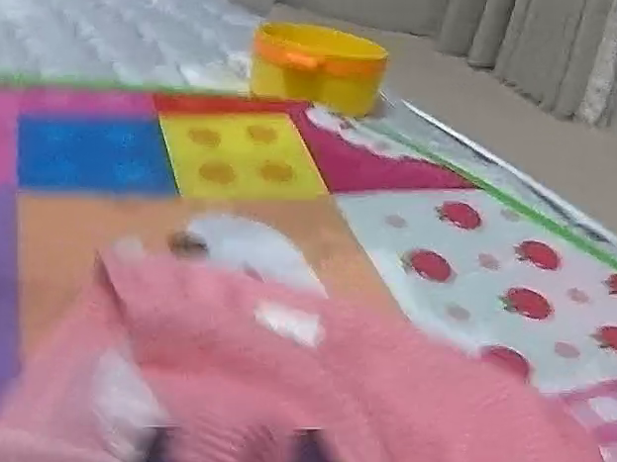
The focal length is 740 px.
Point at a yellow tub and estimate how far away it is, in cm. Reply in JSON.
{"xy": [312, 64], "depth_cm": 59.3}
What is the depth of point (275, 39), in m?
0.634
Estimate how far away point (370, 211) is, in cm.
46.6
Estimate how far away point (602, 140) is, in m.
1.268
